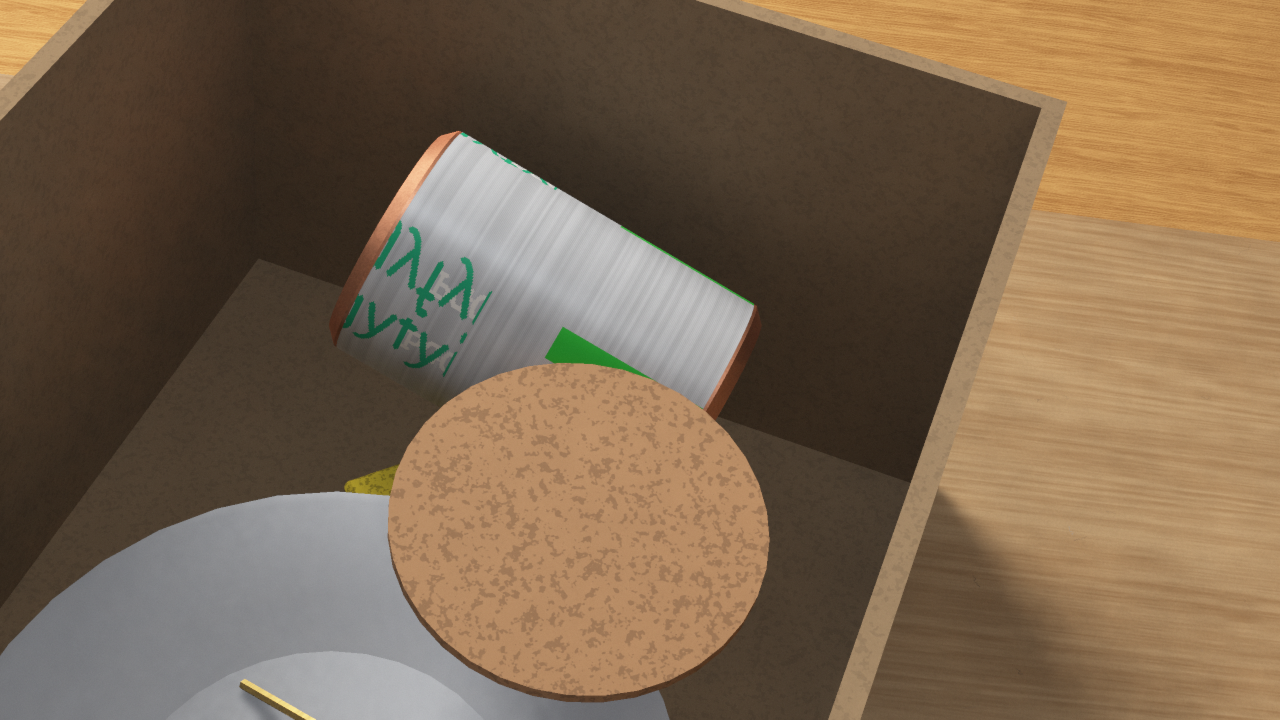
[request] What does the coaster @ (577, 532) measure across? (in centimeters) Round it.
[reply] 10
[request] Distance of the can @ (528, 288) from the lens? (in centimeters) Round it.
[reply] 57
